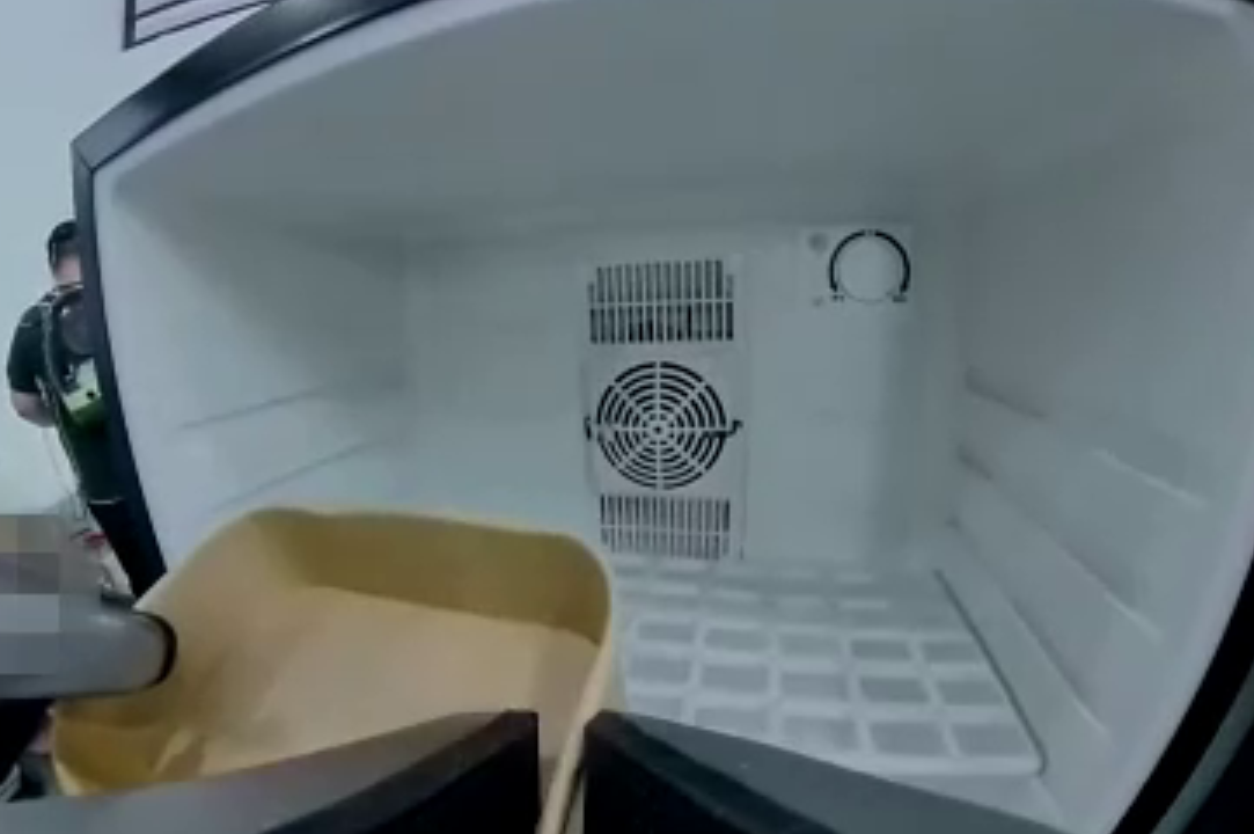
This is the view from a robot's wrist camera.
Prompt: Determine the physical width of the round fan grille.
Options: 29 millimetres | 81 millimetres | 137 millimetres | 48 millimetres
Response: 81 millimetres

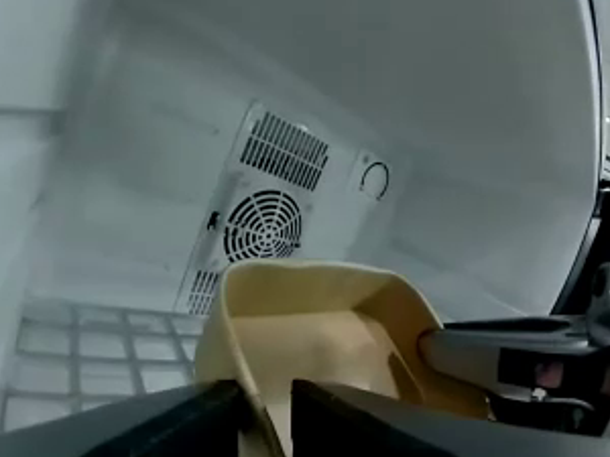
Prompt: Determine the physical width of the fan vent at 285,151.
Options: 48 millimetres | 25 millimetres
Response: 48 millimetres

